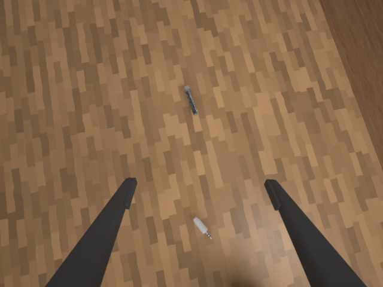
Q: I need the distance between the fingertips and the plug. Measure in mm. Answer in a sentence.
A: The straight-line distance between the gripper tips and the plug is 132 mm.
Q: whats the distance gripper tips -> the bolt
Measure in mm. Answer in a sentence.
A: The bolt sits 160 mm from the gripper's fingertips.
